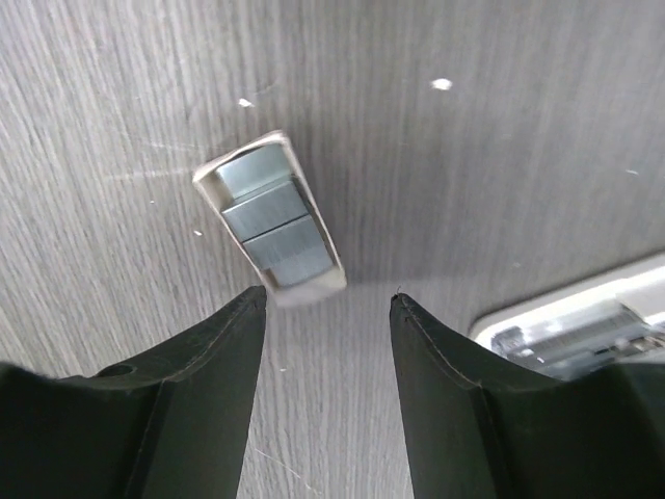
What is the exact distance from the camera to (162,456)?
2.45 inches

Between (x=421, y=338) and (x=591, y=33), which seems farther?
(x=591, y=33)

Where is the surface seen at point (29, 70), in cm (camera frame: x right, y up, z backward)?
(-8.7, 5.1, -11.5)

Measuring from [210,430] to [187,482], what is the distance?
10 mm

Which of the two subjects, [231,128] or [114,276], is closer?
[231,128]

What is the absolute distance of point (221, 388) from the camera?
0.090 meters

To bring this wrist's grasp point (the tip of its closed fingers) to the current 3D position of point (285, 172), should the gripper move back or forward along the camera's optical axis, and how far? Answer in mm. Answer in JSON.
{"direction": "back", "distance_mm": 18}

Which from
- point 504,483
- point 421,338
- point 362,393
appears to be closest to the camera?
point 504,483

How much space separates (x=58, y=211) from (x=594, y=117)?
7.36 inches

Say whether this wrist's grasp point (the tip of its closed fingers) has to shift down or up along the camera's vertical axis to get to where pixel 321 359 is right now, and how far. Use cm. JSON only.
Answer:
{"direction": "down", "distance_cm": 3.2}

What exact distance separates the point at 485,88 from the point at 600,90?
0.040 metres

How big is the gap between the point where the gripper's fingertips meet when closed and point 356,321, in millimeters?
32

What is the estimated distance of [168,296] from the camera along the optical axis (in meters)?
0.159

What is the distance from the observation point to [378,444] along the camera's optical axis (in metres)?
0.222

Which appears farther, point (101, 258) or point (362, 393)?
point (362, 393)

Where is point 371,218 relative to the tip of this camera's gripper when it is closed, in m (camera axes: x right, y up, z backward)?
(0.017, 0.029, -0.001)

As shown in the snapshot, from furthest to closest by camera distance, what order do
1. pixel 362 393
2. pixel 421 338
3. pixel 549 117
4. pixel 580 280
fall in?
pixel 362 393 > pixel 580 280 > pixel 549 117 > pixel 421 338

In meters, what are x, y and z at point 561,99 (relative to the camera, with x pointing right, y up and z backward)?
(0.076, 0.050, -0.135)

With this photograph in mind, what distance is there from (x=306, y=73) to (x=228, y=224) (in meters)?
0.055

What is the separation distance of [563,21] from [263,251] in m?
0.120

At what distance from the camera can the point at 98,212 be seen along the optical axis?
0.455ft

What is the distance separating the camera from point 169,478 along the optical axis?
6.8cm

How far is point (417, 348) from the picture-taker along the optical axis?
98 mm

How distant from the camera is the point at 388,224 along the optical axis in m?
0.152

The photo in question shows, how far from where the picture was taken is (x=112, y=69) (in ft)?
0.385

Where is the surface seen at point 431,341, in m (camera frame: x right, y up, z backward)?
(0.023, -0.021, -0.094)
